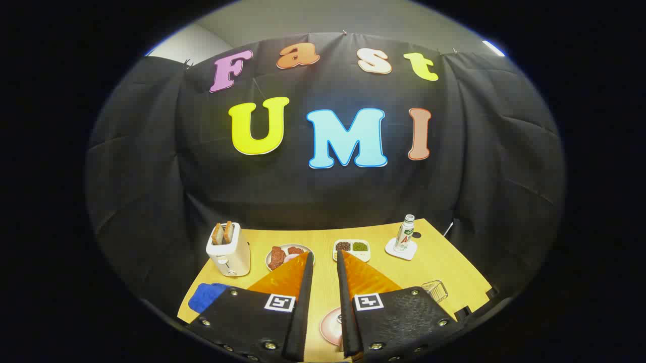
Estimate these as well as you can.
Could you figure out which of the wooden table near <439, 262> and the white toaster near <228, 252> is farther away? The wooden table.
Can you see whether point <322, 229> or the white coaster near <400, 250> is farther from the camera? Point <322, 229>.
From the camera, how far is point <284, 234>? 75.9 centimetres.
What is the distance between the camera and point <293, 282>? 9.0 centimetres.
